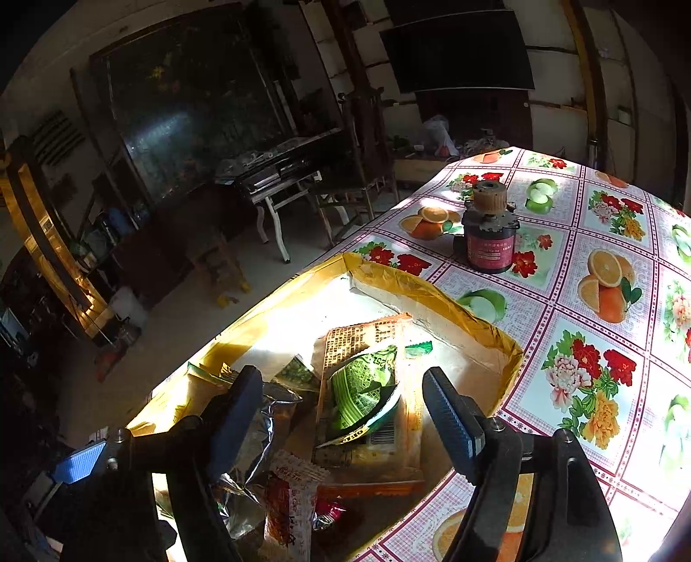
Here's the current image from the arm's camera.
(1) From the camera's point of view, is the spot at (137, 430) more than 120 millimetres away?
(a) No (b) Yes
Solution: b
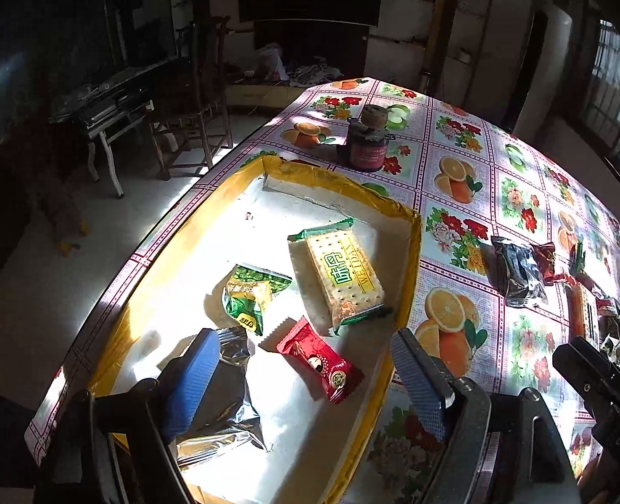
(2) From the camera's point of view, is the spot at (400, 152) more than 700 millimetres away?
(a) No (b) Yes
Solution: a
